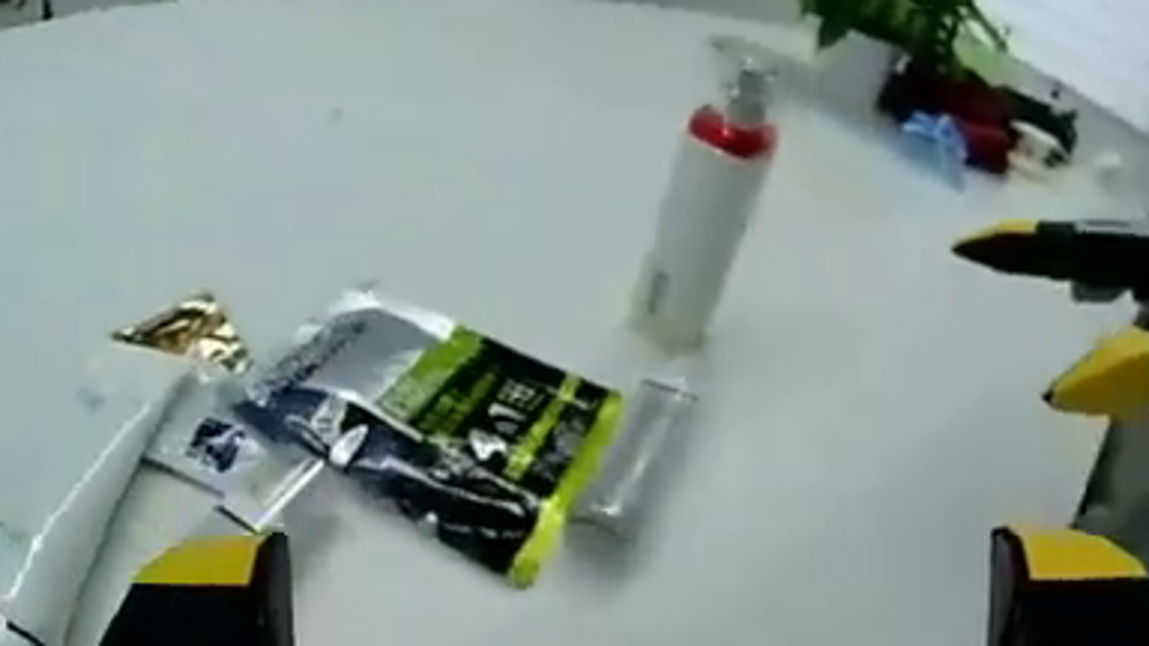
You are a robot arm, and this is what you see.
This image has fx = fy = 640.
Depth reading at the gold wrapper at <195, 330> in cm? No need to be exact.

26 centimetres

Depth reading at the white bottle at <728, 142> in cm? No need to be exact.

29 centimetres

Find the true width of the white bottle at <728, 142>. Answer in cm. No need to be exact.

5 centimetres

Give the 3D distance separating the white bottle at <728, 142> and the gold wrapper at <195, 330>. Answer in cm. No need to be exact.

28 centimetres

